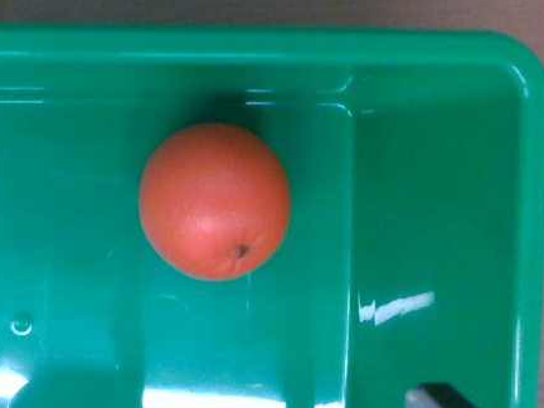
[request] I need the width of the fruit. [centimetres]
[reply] 6.8 cm.
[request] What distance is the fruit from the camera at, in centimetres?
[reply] 33.0 cm.
